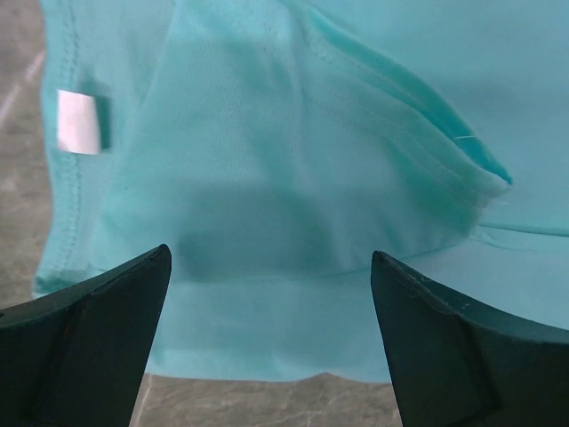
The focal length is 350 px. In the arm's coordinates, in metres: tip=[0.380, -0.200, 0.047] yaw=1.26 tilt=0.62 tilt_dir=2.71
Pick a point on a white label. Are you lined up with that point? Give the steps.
White label: pixel (77, 122)
Spot straight below the gripper: (267, 234)
Gap right in the image ~ -0.080 m
Gap up in the image ~ 0.055 m
Image right, in the arm's axes = (cos(yaw), sin(yaw)) = (cos(1.26), sin(1.26)) = (0.306, 0.952)
Image up, in the arm's axes = (-sin(yaw), cos(yaw)) = (-0.952, 0.306)
Move = gap right * image right + gap up * image up = -0.080 * (0.306, 0.952) + 0.055 * (-0.952, 0.306) = (-0.077, -0.059) m
Goal = tip + move = (0.380, -0.200) + (-0.077, -0.059) = (0.303, -0.259) m
Distance to move = sqrt((-0.077)**2 + (-0.059)**2) = 0.097 m
Lined up (within 0.02 m)? 0.097 >= 0.02, so no
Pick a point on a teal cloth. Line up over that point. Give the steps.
Teal cloth: pixel (289, 138)
Spot straight below the gripper: (267, 234)
Gap right in the image ~ 0.011 m
Gap up in the image ~ 0.049 m
Image right, in the arm's axes = (cos(yaw), sin(yaw)) = (cos(1.26), sin(1.26)) = (0.306, 0.952)
Image up, in the arm's axes = (-sin(yaw), cos(yaw)) = (-0.952, 0.306)
Move = gap right * image right + gap up * image up = 0.011 * (0.306, 0.952) + 0.049 * (-0.952, 0.306) = (-0.043, 0.025) m
Goal = tip + move = (0.380, -0.200) + (-0.043, 0.025) = (0.337, -0.175) m
Distance to move = sqrt((-0.043)**2 + 0.025**2) = 0.050 m
Lined up before moving (within 0.02 m)? 0.050 >= 0.02, so no
